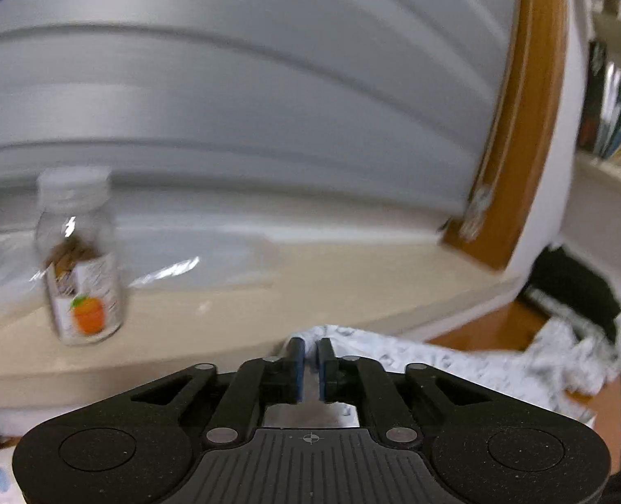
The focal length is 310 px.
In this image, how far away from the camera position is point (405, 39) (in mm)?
261

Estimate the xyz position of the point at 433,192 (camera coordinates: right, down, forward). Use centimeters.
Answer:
(17.2, -8.4, 40.2)

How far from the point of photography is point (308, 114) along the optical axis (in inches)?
9.86

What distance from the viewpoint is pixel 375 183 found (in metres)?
0.329

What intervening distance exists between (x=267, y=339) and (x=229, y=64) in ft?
0.658

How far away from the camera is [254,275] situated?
23.5cm

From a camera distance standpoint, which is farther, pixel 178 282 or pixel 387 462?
pixel 178 282

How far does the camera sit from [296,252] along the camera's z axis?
303mm

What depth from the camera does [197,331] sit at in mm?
162

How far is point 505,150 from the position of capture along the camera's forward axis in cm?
41.9

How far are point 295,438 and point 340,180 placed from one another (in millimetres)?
266

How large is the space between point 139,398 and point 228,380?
28 millimetres

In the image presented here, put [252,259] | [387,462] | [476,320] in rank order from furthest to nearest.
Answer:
[476,320], [252,259], [387,462]

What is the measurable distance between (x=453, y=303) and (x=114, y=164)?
0.358 meters

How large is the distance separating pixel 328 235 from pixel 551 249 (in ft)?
2.637

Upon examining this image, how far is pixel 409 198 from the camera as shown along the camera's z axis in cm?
37.4

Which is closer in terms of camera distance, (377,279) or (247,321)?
(247,321)

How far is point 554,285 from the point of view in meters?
0.654

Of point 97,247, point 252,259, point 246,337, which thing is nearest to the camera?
point 97,247

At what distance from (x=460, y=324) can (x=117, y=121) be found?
0.566 m

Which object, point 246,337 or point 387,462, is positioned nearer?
point 387,462

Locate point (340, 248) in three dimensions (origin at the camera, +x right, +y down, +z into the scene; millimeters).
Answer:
(34, -4, 349)

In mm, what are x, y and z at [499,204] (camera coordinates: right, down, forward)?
(317, -85, 443)
